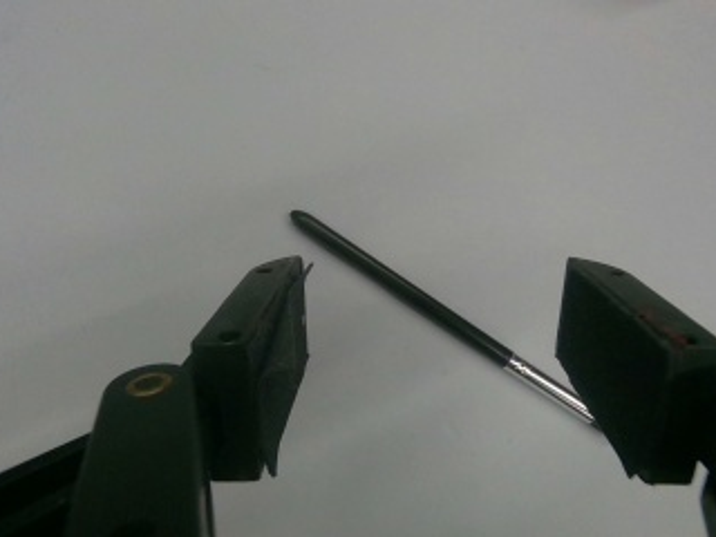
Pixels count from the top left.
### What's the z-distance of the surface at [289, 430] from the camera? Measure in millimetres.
174 mm

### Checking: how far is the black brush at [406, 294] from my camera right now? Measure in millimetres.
190 mm

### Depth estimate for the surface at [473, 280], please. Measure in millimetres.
199 mm

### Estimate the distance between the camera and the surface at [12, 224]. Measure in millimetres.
185 mm

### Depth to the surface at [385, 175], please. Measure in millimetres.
208 mm

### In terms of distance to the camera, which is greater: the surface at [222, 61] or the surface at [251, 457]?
the surface at [222, 61]

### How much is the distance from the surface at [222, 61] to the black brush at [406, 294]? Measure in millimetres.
130 mm

